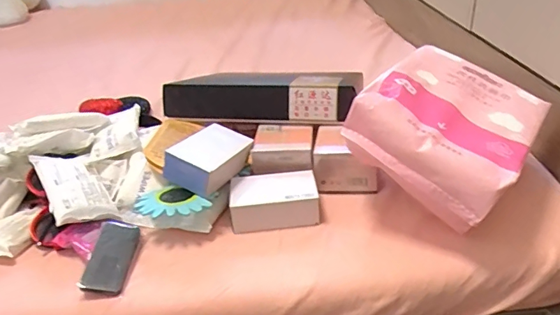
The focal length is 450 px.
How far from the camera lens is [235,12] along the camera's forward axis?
1.277m

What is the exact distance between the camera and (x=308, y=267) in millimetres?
440

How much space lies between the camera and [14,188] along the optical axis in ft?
1.670

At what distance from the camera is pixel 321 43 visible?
96.3cm

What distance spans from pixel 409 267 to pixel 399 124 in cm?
13.9

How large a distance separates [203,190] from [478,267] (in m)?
0.283

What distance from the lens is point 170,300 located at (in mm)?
418

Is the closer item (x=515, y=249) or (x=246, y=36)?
(x=515, y=249)

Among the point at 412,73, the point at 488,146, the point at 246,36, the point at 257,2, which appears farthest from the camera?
the point at 257,2

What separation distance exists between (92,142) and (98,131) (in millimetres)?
31

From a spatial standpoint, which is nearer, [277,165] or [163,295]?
[163,295]

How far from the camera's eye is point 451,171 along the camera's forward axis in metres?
0.395

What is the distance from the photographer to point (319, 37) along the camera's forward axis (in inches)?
38.87

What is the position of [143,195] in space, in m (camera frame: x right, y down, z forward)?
(-0.157, 0.044, 0.514)

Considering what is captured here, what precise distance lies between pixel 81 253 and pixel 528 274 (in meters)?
0.439

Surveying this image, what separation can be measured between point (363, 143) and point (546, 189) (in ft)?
0.730

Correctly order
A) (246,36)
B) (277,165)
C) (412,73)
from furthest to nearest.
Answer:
(246,36) > (277,165) > (412,73)

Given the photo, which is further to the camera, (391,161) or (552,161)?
(552,161)

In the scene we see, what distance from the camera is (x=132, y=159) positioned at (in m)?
0.538

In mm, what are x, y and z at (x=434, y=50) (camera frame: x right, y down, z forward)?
(179, -124, 519)

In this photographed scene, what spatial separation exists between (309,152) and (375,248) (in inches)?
5.58

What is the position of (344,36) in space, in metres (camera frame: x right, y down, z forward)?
(0.145, -0.274, 1.006)

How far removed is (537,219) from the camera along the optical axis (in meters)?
0.448
